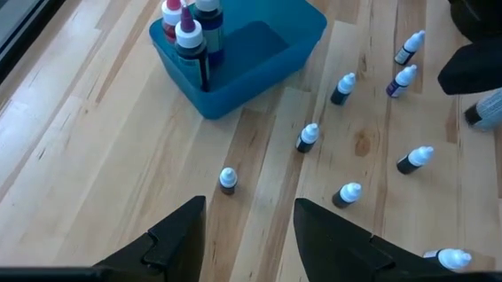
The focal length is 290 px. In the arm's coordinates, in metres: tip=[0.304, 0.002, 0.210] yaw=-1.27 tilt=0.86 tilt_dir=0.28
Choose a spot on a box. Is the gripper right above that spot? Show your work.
Box: at (258, 75)
Where the gripper would land: (234, 279)
Offset right in the image ≈ 0.026 m
Offset up in the image ≈ 0.208 m
Image right, in the arm's axes = (cos(yaw), sin(yaw)) = (cos(-1.27), sin(-1.27)) = (0.296, -0.955)
Image up, in the arm's axes = (-sin(yaw), cos(yaw)) = (0.955, 0.296)
Move = offset right · image right + offset up · image up = 0.026 · (0.296, -0.955) + 0.208 · (0.955, 0.296) = (0.206, 0.037) m
Target = tip + move = (0.304, 0.002) + (0.206, 0.037) = (0.510, 0.039) m
Distance to move = √(0.206² + 0.037²) = 0.209 m
Lined up (within 0.02 m)? 0.209 ≥ 0.02, so no
